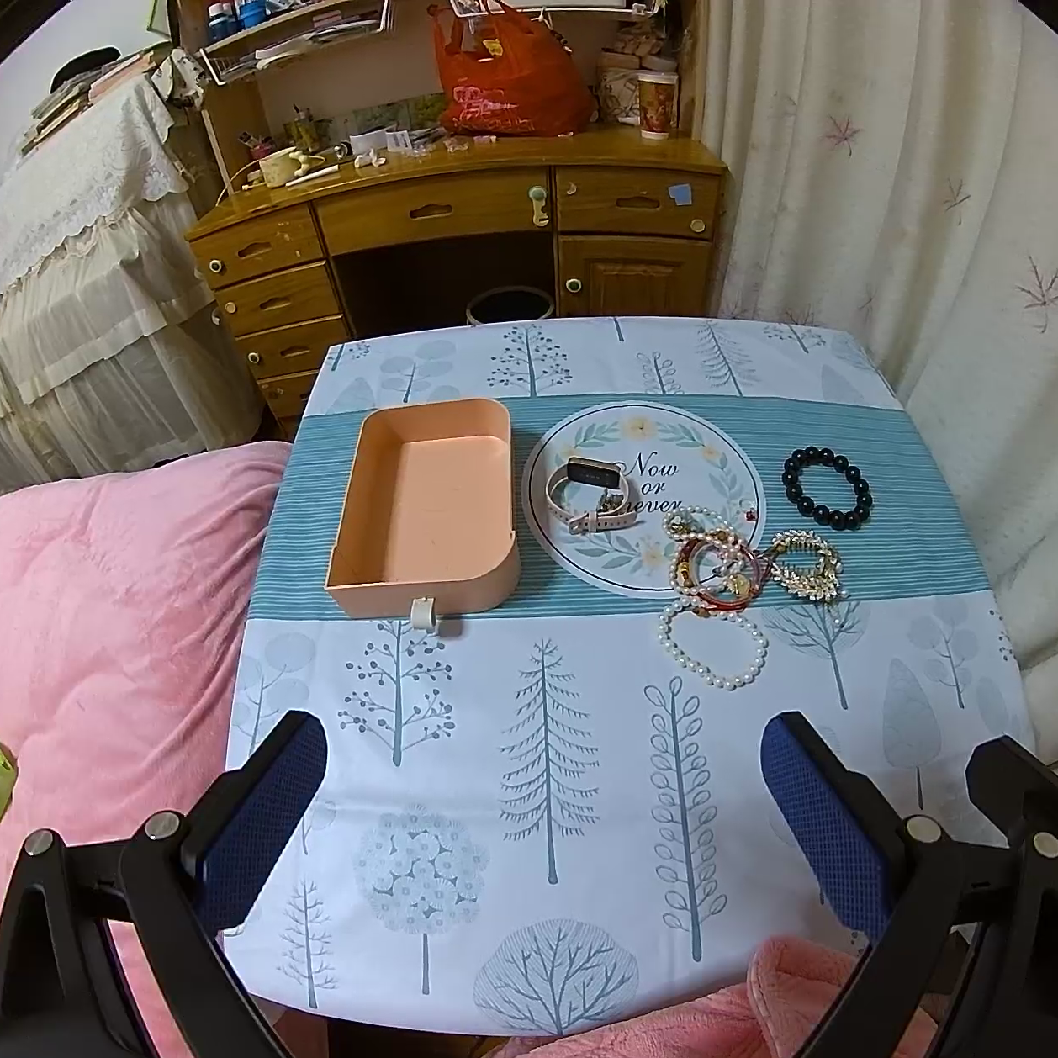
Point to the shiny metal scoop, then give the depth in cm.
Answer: I can't find the shiny metal scoop in this picture.
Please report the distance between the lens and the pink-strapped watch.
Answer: The camera is 41.5 cm from the pink-strapped watch.
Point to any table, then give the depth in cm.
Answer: (x=542, y=841), 29.0 cm
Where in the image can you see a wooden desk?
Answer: (x=457, y=219)
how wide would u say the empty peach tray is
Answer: It measures about 13.5 cm.
